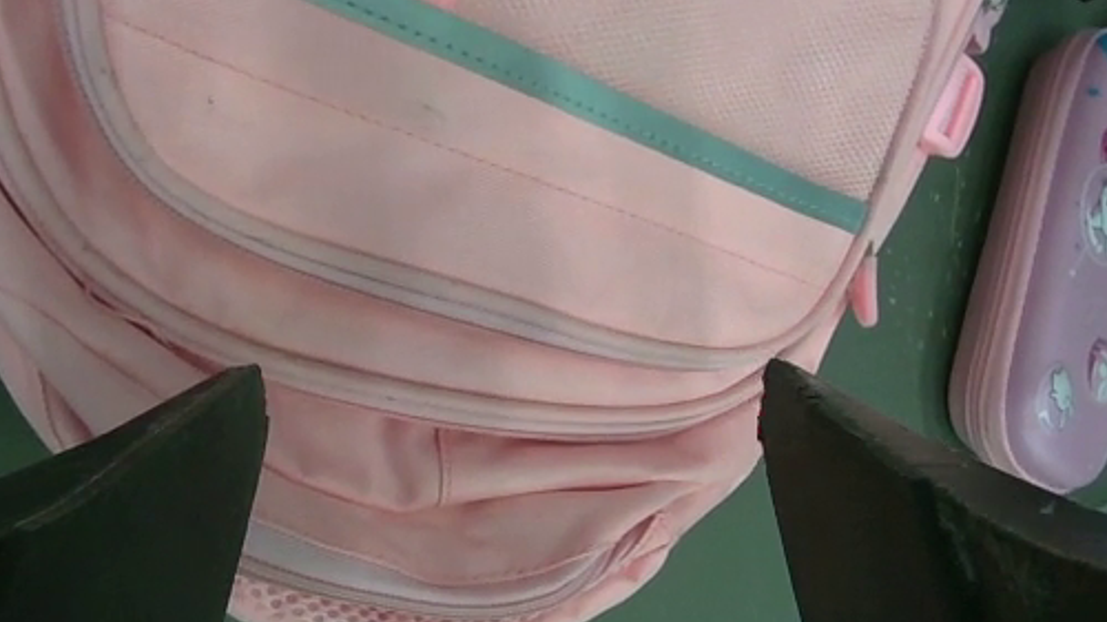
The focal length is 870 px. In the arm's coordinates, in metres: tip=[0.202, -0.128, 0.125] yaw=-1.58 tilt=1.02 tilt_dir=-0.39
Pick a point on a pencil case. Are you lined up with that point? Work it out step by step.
Pencil case: at (1079, 262)
Going straight down, the gripper lands at: (388, 370)
Offset right in the picture: about 0.341 m
Offset up in the picture: about 0.033 m
Picture right, in the arm's axes = (cos(yaw), sin(yaw)) = (cos(-1.58), sin(-1.58)) = (-0.009, -1.000)
Picture up, in the arm's axes = (-sin(yaw), cos(yaw)) = (1.000, -0.009)
Move = offset right * picture right + offset up * picture up = 0.341 * (-0.009, -1.000) + 0.033 * (1.000, -0.009) = (0.030, -0.341) m
Target = tip + move = (0.202, -0.128) + (0.030, -0.341) = (0.232, -0.469) m
Length of the move = sqrt(0.030^2 + (-0.341)^2) = 0.342 m
Lined up (within 0.02 m)? 0.342 >= 0.02, so no
